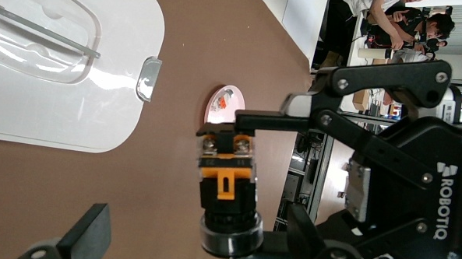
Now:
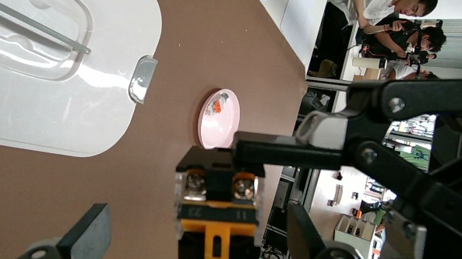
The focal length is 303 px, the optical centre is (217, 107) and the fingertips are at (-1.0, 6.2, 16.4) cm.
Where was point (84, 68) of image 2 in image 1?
[95, 70]
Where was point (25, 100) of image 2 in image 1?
[43, 102]
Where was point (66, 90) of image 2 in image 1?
[79, 92]
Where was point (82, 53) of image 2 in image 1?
[93, 57]
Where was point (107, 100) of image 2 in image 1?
[116, 100]
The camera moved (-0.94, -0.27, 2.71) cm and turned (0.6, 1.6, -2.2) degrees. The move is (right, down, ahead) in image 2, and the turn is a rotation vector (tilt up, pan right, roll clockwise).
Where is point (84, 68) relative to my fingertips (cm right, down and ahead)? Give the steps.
In image 1: (95, 70)
Lens distortion: small
Corrected for the turn = (95, 70) rotated by (-0.6, -1.6, 2.2) degrees = (87, 68)
Shift in x = 87 − 84 = 3 px, too small to triangulate
Estimated depth ≈ 33.8 cm
Right of the camera = (x − centre x) × depth / focal length = (84 − 217) × 33.8 / 303 = -14.8 cm
Down from the camera = (y − centre y) × depth / focal length = (68 − 107) × 33.8 / 303 = -4.4 cm
From the fingertips = (right, down, depth) − fingertips = (-14.8, -4.4, 33.8) − (-1.0, 6.2, 16.4) = (-13.8, -10.6, 17.4) cm
Would closing now pinch that exact spot? no
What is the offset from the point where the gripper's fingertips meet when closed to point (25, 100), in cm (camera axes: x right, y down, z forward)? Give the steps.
In image 1: (43, 102)
Lens distortion: small
Corrected for the turn = (43, 102) rotated by (-0.6, -1.6, 2.2) degrees = (32, 98)
Shift in x = 32 − 25 = 7 px, too small to triangulate
Estimated depth ≈ 29.4 cm
Right of the camera ≈ -18.9 cm
Down from the camera ≈ -0.7 cm
From the fingertips = (right, down, depth) − fingertips = (-18.9, -0.7, 29.4) − (-1.0, 6.2, 16.4) = (-17.9, -6.9, 13.0) cm
Would closing now pinch that exact spot? no
